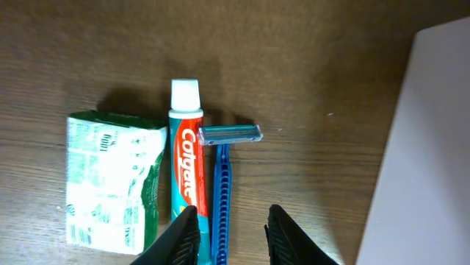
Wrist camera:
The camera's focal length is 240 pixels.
If the picture were gradually cropped from its left side, which of the green-white packet at x=116, y=142 or the toothpaste tube at x=188, y=181 would survive longer? Answer: the toothpaste tube
Seen from the camera, would moving rightward make the gripper's sideways miss of the green-white packet at x=116, y=142 worse? Answer: yes
